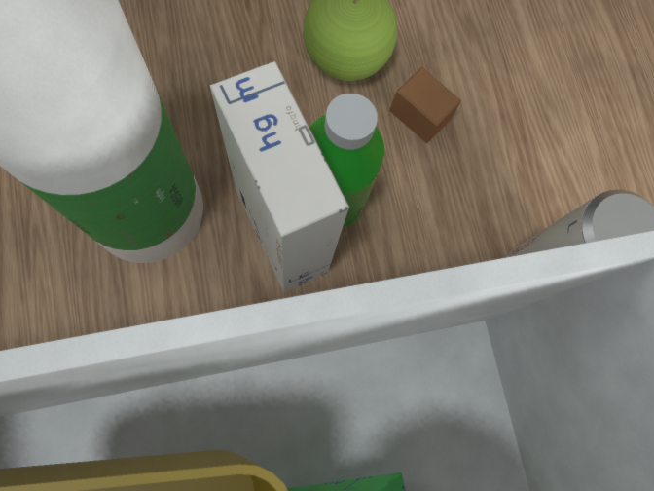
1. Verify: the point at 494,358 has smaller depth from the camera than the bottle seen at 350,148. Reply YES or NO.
NO
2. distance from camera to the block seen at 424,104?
Seen from the camera, the block seen at 424,104 lies at a depth of 17.6 in.
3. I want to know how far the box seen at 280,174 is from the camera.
Seen from the camera, the box seen at 280,174 lies at a depth of 11.3 in.
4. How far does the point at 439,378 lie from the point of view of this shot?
The camera is separated from the point at 439,378 by 16.8 in.
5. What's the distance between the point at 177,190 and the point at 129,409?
The real-world distance between the point at 177,190 and the point at 129,409 is approximately 6.5 in.
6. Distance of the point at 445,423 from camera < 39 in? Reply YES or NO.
YES
